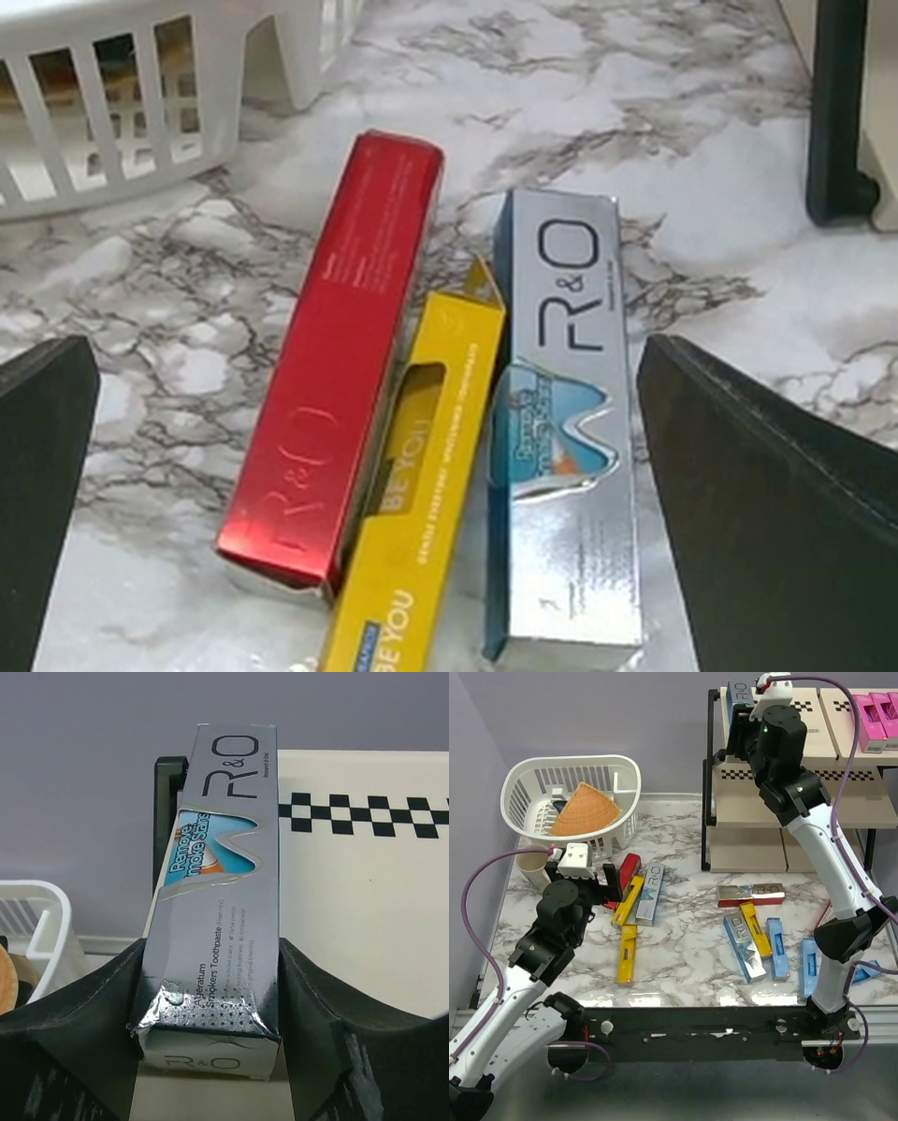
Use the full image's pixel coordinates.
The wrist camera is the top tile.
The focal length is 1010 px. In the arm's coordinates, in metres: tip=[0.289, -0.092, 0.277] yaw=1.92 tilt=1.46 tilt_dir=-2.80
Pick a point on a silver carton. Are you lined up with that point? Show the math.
Silver carton: at (560, 426)
Where the gripper would land, going straight down: (329, 657)
Error right in the picture: about 0.085 m
Error up in the picture: about 0.083 m
Picture right, in the arm's axes = (cos(yaw), sin(yaw)) = (cos(1.92), sin(1.92)) = (-0.342, 0.940)
Picture up, in the arm's axes = (-sin(yaw), cos(yaw)) = (-0.940, -0.342)
Move = error right * picture right + error up * picture up = 0.085 * (-0.342, 0.940) + 0.083 * (-0.940, -0.342) = (-0.107, 0.052) m
Target = tip + move = (0.289, -0.092) + (-0.107, 0.052) = (0.182, -0.040) m
Length of the move = sqrt((-0.107)^2 + 0.052^2) = 0.119 m
Lined up (within 0.02 m)? 0.119 >= 0.02, so no
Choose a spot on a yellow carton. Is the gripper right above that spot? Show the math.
Yellow carton: at (417, 493)
Where the gripper would land, going straight down: (329, 657)
Error right in the picture: about 0.029 m
Error up in the picture: about 0.056 m
Picture right, in the arm's axes = (cos(yaw), sin(yaw)) = (cos(1.92), sin(1.92)) = (-0.342, 0.940)
Picture up, in the arm's axes = (-sin(yaw), cos(yaw)) = (-0.940, -0.342)
Move = error right * picture right + error up * picture up = 0.029 * (-0.342, 0.940) + 0.056 * (-0.940, -0.342) = (-0.063, 0.008) m
Target = tip + move = (0.289, -0.092) + (-0.063, 0.008) = (0.226, -0.084) m
Length of the move = sqrt((-0.063)^2 + 0.008^2) = 0.064 m
Lined up (within 0.02 m)? 0.064 >= 0.02, so no
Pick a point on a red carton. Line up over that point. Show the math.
Red carton: at (335, 362)
Where the gripper would land, going straight down: (329, 657)
Error right in the picture: about -0.002 m
Error up in the picture: about 0.102 m
Picture right, in the arm's axes = (cos(yaw), sin(yaw)) = (cos(1.92), sin(1.92)) = (-0.342, 0.940)
Picture up, in the arm's axes = (-sin(yaw), cos(yaw)) = (-0.940, -0.342)
Move = error right * picture right + error up * picture up = -0.002 * (-0.342, 0.940) + 0.102 * (-0.940, -0.342) = (-0.095, -0.037) m
Target = tip + move = (0.289, -0.092) + (-0.095, -0.037) = (0.194, -0.129) m
Length of the move = sqrt((-0.095)^2 + (-0.037)^2) = 0.102 m
Lined up already (within 0.02 m)? 0.102 >= 0.02, so no
